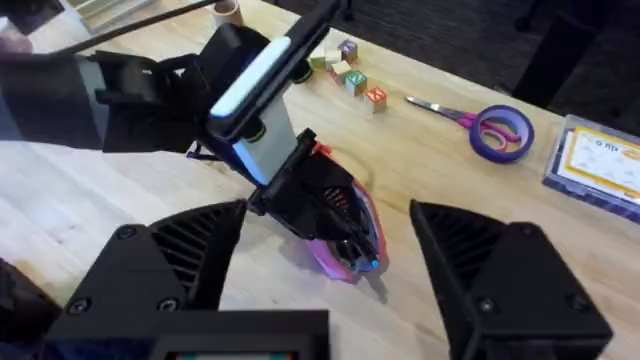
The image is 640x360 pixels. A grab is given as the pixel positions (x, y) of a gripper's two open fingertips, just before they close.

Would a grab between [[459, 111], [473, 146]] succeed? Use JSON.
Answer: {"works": false, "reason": "finger_hits_object"}

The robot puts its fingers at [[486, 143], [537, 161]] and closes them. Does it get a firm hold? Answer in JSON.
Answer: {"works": true}

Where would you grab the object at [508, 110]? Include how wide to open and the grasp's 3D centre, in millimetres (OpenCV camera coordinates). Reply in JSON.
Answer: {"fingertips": [[458, 125], [488, 138]], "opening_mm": 54, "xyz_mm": [257, -74, 631]}

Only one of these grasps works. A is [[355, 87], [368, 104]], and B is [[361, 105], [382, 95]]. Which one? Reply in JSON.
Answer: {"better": "B", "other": "finger_hits_object"}

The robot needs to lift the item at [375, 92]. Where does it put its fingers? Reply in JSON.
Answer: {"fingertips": [[368, 112], [388, 103]]}

